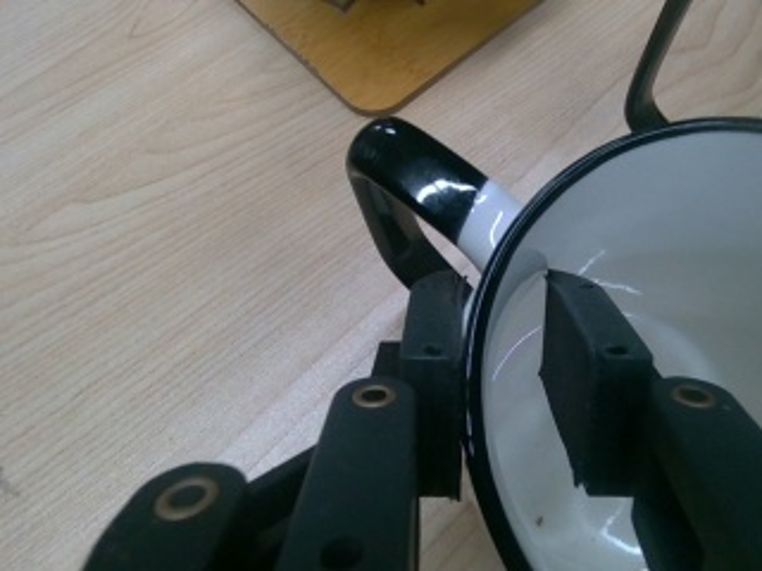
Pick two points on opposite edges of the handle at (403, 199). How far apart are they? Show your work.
Actual size ≈ 2.8 cm
Opposite edges: (348, 160), (487, 260)
Size in the image = √((487 - 348)² + (260 - 160)²) = 171 px
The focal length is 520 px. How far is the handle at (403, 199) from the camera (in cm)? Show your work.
Distance from the camera = focal length · actual size / size in the image = 520 · 2.8 / 171 = 8.5 cm
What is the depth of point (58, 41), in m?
0.203
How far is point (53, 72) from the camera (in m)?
0.199
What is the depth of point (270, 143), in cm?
19.0
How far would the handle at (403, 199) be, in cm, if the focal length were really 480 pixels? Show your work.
Distance from the camera = focal length · actual size / size in the image = 480 · 2.8 / 171 = 7.9 cm
